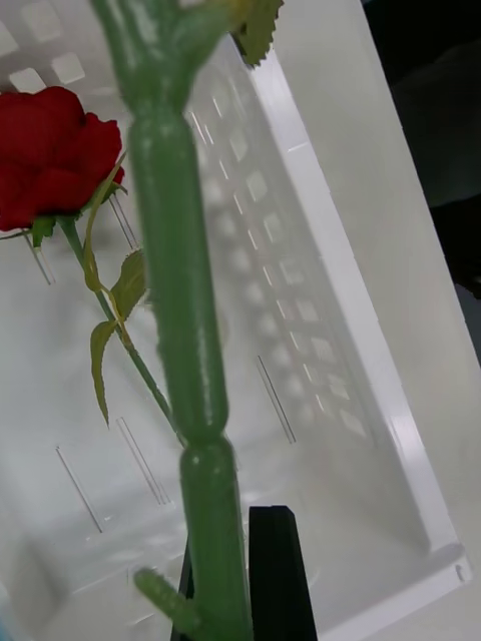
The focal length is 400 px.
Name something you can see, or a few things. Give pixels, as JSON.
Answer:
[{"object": "thick green stem", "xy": [179, 300]}]

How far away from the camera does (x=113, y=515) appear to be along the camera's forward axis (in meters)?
0.286

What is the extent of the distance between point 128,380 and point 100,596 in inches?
6.15

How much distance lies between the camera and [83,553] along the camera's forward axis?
286 millimetres

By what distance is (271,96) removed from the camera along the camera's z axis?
17.7cm

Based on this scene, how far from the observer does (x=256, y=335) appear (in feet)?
0.949

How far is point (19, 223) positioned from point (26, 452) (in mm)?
161

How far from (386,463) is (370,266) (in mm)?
147

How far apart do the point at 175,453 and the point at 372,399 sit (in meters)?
0.154

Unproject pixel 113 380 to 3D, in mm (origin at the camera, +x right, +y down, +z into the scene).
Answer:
(-86, 41, 277)

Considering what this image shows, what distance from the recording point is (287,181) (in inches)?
7.28

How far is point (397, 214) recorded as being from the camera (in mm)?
299

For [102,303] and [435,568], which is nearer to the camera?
[435,568]

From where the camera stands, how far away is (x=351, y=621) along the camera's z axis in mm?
199

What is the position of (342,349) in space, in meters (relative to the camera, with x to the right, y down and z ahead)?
(0.057, 0.014, 0.210)

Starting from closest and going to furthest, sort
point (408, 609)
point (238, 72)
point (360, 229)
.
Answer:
point (238, 72) → point (408, 609) → point (360, 229)

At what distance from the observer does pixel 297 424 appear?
0.300 m

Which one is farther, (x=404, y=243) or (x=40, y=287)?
(x=404, y=243)
